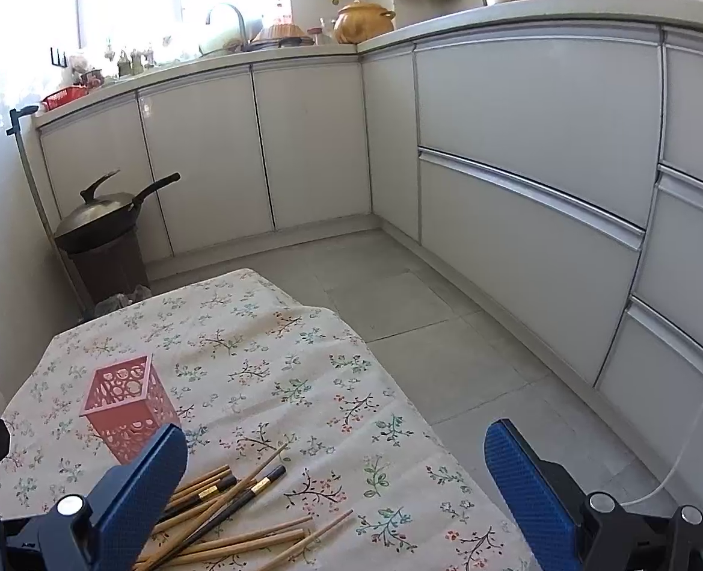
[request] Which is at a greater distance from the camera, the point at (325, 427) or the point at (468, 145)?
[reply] The more distant is the point at (468, 145).
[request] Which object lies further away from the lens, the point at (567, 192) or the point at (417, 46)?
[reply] I think the point at (417, 46).
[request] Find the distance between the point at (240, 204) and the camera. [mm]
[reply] 1322 millimetres from the camera.
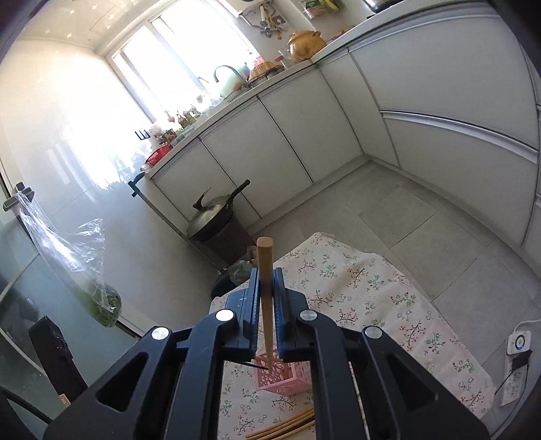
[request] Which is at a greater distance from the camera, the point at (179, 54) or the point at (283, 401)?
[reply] The more distant is the point at (179, 54).
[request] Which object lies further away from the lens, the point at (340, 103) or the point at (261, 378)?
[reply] I think the point at (340, 103).
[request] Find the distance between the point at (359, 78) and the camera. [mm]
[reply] 685 millimetres from the camera.
